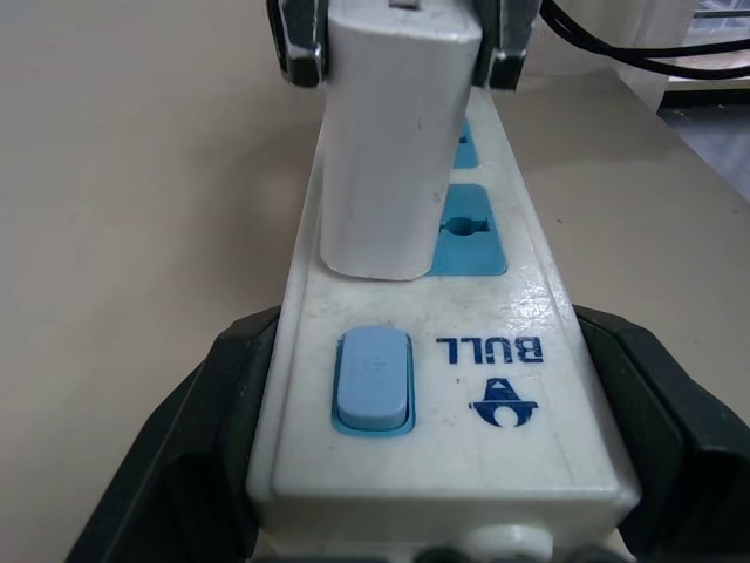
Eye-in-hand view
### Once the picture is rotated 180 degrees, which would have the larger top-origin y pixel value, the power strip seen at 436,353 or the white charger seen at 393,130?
the white charger

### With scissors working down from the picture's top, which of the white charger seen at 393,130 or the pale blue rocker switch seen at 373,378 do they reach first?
the white charger

